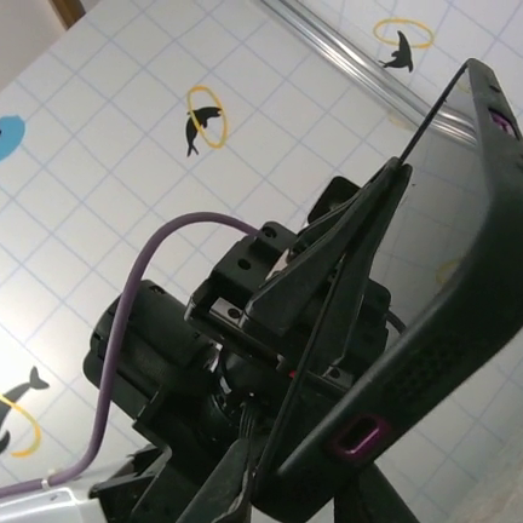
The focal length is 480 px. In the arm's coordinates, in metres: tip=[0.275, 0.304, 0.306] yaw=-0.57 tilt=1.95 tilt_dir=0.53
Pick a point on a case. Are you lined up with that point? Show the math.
Case: at (500, 254)
Spot straight below the gripper: below the picture
Error right in the picture ≈ 0.039 m
Error up in the picture ≈ -0.048 m (measured in the arm's xy plane; from this camera angle, the point appears above the landing spot)
Picture right, in the arm's axes = (cos(yaw), sin(yaw)) = (cos(-0.57), sin(-0.57)) = (0.842, -0.540)
Picture up, in the arm's axes = (-sin(yaw), cos(yaw)) = (0.540, 0.842)
Move = error right × picture right + error up × picture up = 0.039 × (0.842, -0.540) + (-0.048) × (0.540, 0.842) = (0.007, -0.061) m
Goal = tip + move = (0.275, 0.304) + (0.007, -0.061) = (0.282, 0.243) m
Length of the move = √(0.007² + (-0.061)²) = 0.061 m
Lined up (within 0.02 m)? 0.061 ≥ 0.02, so no
